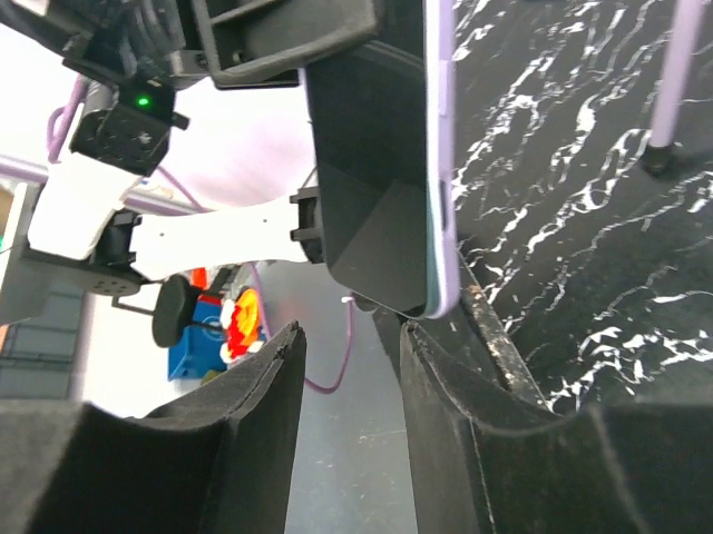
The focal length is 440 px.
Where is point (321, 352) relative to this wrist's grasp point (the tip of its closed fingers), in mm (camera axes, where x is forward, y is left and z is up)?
(515, 53, -103)

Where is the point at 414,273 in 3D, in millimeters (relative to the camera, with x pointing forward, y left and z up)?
(181, -24, -1)

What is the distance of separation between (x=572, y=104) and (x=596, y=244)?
0.14 metres

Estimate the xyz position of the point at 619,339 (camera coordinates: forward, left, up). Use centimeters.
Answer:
(33.0, -20.1, -5.2)

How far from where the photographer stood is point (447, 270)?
17.1 cm

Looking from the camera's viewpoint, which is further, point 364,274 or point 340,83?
point 364,274

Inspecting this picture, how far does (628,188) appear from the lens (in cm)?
34.7

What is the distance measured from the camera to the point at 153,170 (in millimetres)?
335

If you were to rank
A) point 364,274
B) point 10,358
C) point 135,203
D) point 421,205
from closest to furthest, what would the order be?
point 421,205
point 364,274
point 135,203
point 10,358

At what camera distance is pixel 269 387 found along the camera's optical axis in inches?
3.41

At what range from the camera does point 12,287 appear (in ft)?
2.64

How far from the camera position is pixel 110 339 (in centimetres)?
233.6

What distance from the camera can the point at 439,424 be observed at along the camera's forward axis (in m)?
0.08

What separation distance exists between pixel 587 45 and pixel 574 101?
0.183ft

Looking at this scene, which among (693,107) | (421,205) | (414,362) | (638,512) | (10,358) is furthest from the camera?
(10,358)

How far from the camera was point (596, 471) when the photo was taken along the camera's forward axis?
35mm

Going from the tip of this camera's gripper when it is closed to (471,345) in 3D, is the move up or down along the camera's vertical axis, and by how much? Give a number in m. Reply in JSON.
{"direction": "down", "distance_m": 0.056}

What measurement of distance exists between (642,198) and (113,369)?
8.187 feet

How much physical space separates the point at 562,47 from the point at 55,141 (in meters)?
0.46

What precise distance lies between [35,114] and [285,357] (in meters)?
0.70

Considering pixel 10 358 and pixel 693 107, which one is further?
pixel 10 358

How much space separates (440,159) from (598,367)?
27.0 cm

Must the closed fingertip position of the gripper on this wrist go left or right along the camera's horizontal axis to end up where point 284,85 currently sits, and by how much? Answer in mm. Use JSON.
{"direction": "left", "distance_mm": 32}

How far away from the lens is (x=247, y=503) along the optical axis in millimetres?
70

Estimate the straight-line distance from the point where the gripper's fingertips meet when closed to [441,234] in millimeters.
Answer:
50

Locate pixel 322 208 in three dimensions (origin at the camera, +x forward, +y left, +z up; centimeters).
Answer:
(21.4, 1.7, 3.1)

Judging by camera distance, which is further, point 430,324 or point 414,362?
point 430,324
